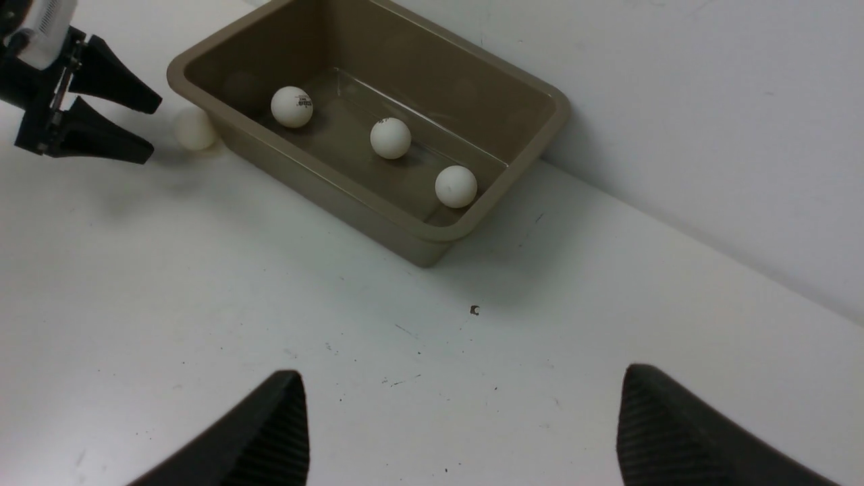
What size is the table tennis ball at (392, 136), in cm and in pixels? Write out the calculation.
Real span ~ 3.9 cm
Opposite edges: (376, 153), (405, 124)
Span in the image = sqrt((405 - 376)**2 + (153 - 124)**2) = 41 px
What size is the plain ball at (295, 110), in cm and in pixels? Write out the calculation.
Real span ~ 3.9 cm
Opposite edges: (277, 92), (307, 122)
Span in the image = sqrt((307 - 277)**2 + (122 - 92)**2) = 42 px
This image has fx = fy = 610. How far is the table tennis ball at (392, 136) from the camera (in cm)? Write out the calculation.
Depth = focal length * real span / span in the image = 610 * 3.9 / 41 = 58.0 cm
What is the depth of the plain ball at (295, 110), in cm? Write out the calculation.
Depth = focal length * real span / span in the image = 610 * 3.9 / 42 = 56.6 cm
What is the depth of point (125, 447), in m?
0.427
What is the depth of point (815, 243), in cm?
55.5
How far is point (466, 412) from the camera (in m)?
0.472
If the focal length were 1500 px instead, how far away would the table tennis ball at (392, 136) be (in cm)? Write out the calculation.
Depth = focal length * real span / span in the image = 1500 * 3.9 / 41 = 142.7 cm
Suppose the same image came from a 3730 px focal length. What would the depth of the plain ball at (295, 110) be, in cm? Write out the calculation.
Depth = focal length * real span / span in the image = 3730 * 3.9 / 42 = 346.4 cm
